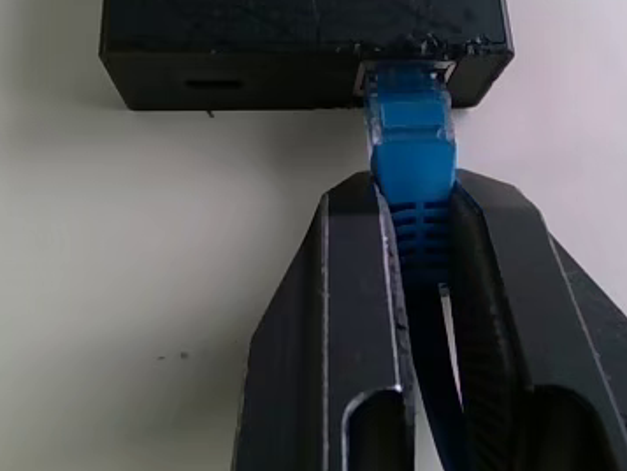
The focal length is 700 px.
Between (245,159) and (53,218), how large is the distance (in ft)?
0.097

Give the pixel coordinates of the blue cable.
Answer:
(413,152)

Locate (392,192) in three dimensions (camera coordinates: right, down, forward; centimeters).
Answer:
(1.0, -0.5, 8.7)

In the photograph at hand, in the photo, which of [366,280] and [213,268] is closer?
[366,280]

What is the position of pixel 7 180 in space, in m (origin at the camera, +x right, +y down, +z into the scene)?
(-0.045, -0.008, 0.104)

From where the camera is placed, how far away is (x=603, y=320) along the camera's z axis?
0.068 meters

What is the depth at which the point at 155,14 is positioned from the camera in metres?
0.089

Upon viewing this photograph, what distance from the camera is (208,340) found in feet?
0.330

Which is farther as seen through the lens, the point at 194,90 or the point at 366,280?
the point at 194,90

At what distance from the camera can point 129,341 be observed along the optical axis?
100mm

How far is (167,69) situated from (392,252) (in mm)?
41

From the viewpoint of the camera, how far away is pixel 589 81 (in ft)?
0.377

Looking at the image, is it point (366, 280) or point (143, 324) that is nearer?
point (366, 280)

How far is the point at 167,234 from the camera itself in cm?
10.4

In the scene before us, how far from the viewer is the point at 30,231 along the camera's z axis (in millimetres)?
103

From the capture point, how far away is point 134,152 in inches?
4.18

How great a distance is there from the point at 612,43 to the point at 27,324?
10.5 centimetres
